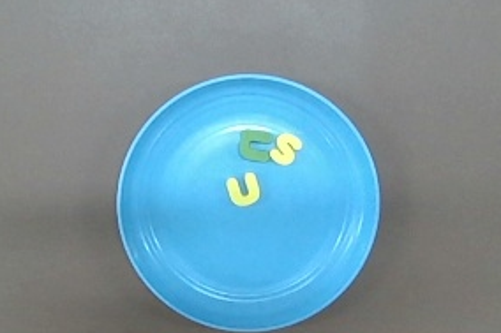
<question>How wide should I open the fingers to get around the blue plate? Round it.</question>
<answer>About 0.19 metres</answer>
